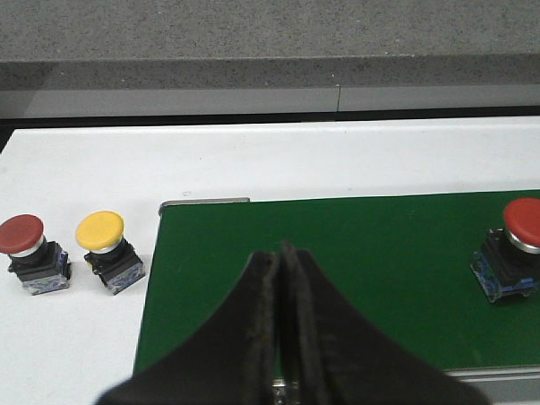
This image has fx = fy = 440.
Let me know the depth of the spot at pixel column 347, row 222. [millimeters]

368 millimeters.

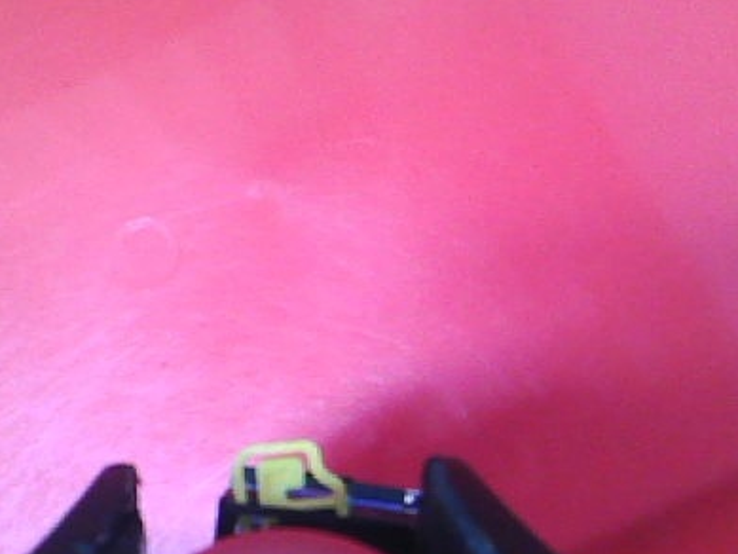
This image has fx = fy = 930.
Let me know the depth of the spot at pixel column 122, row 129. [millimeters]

209 millimeters.

